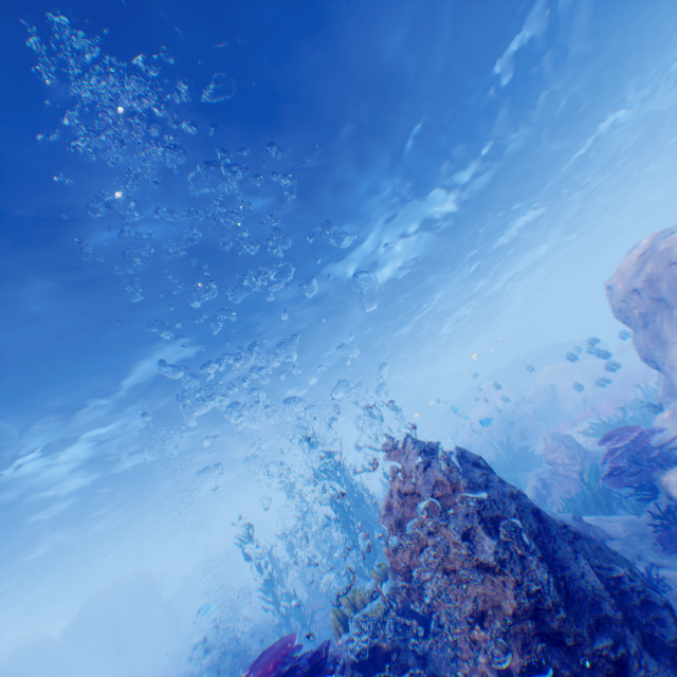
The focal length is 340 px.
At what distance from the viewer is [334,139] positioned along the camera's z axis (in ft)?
32.7

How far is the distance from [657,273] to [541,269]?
35.0 metres

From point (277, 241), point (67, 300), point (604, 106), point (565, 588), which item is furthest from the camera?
point (604, 106)

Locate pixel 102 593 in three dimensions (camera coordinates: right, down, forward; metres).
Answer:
(-21.59, 23.32, 30.91)

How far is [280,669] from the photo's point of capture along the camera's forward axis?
4180mm

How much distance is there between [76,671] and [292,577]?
23.6 m

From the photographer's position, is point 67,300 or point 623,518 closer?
point 623,518

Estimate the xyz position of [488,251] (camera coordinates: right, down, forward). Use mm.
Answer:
(10972, -6397, 24812)

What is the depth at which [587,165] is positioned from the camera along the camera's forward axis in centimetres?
2212

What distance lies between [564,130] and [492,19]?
10053mm

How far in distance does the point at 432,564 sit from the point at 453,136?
13774 mm

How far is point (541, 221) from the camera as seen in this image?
26.0 m

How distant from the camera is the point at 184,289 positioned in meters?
11.5

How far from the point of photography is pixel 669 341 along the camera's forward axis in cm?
893

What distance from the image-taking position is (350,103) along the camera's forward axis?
932 cm

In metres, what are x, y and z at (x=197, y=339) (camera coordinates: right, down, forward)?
(-5.87, 0.02, 14.07)

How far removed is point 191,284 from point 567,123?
18942 millimetres

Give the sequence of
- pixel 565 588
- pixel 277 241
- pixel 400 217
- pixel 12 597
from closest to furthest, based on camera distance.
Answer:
pixel 565 588
pixel 277 241
pixel 400 217
pixel 12 597

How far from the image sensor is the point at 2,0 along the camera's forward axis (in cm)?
496

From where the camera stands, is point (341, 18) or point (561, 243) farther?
point (561, 243)

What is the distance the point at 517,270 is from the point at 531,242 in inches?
209

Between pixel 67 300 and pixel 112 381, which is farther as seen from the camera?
pixel 112 381

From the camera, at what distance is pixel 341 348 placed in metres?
24.3
